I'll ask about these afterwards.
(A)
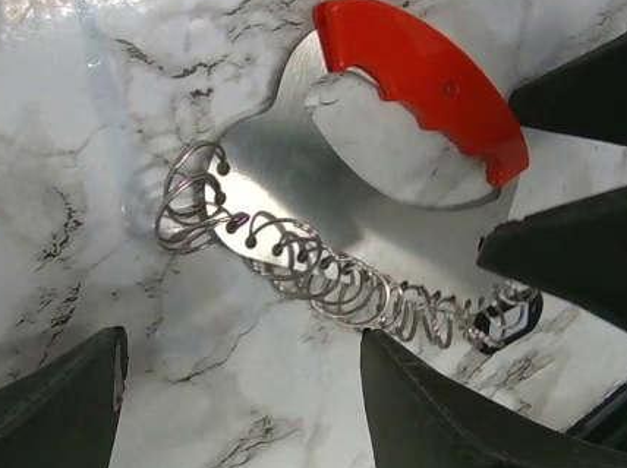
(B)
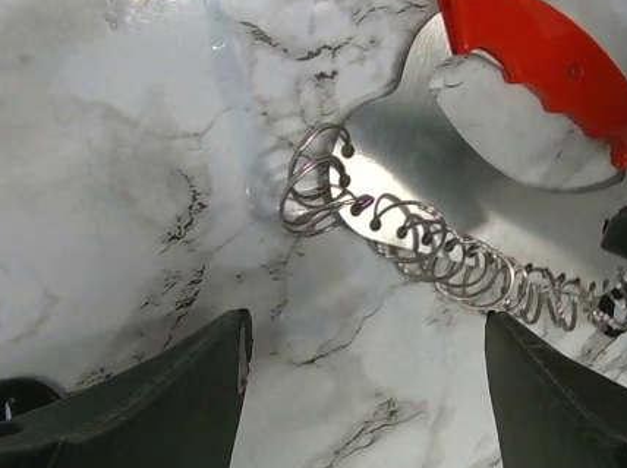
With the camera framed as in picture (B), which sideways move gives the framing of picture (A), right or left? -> right
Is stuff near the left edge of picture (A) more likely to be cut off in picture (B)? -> no
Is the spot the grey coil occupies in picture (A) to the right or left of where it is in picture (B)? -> left
